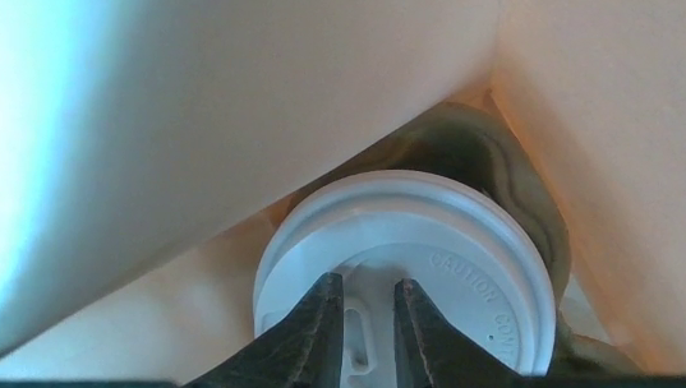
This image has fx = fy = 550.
In camera coordinates, the spot at x=334, y=342 has a depth of 12 centimetres.
The camera sees the spot at x=236, y=361 at a depth of 9 centimetres.
The distance separating the spot at x=472, y=343 and the spot at x=334, y=342 is roughly 4 centimetres.
The distance between the lens and the spot at x=334, y=335 is 12 centimetres.
The distance between the camera and the spot at x=472, y=343 comes out to 9 centimetres.
Going straight from the spot at x=334, y=335 to the spot at x=236, y=361 covers 4 centimetres.
